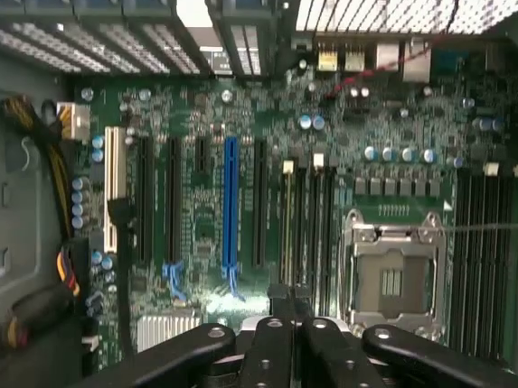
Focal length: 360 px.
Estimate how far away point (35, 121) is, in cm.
19.3
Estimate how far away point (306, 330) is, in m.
0.101
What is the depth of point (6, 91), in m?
0.200
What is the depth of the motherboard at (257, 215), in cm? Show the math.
Physical size: about 27.5 cm
Endpoints: (73, 223), (460, 207)
Apparent size = sqrt((460 - 73)^2 + (223 - 207)^2) = 387 px
Depth = focal length * physical size / apparent size = 360 * 27.5 / 387 = 25.6 cm
